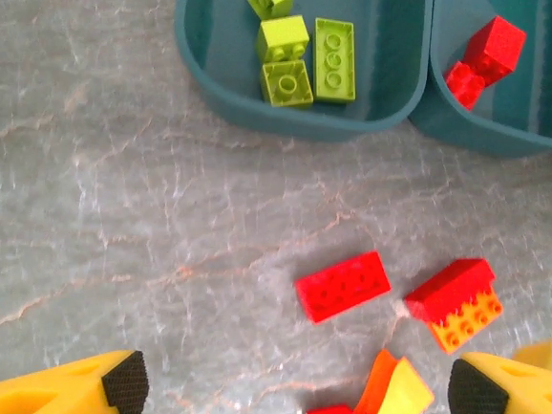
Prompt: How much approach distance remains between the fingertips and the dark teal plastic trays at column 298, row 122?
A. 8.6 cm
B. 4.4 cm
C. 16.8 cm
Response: C.

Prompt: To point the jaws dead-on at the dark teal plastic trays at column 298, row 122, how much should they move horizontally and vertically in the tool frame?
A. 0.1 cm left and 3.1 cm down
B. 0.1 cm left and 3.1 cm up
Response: B.

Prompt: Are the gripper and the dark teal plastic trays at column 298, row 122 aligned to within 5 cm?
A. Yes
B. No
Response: A.

